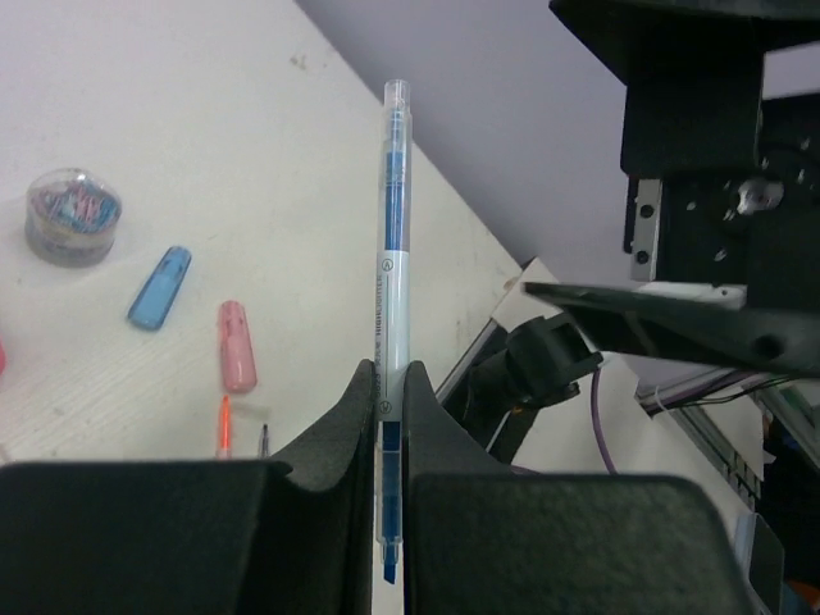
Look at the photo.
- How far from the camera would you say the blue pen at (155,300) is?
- 40.8 cm.
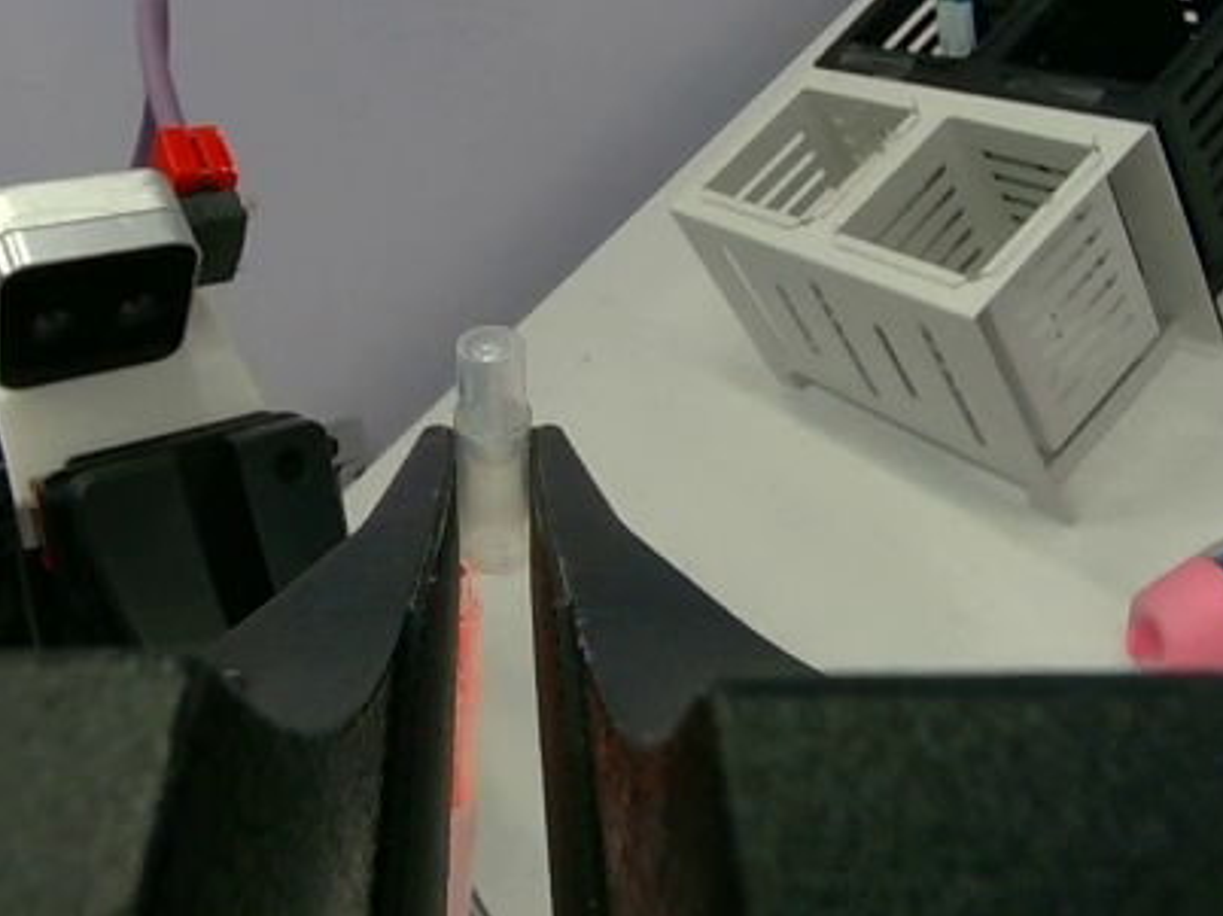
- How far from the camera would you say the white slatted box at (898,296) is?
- 45.8 cm.
